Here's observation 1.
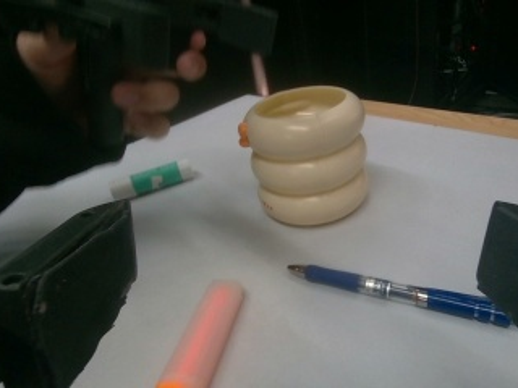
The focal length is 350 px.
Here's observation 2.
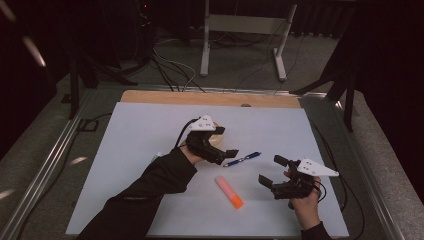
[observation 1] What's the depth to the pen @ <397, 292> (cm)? 22.2cm
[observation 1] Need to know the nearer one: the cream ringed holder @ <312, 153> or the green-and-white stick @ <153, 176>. the cream ringed holder
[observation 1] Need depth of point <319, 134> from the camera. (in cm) 25.8cm
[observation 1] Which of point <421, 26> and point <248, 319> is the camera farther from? point <421, 26>
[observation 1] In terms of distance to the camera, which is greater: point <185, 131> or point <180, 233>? point <185, 131>
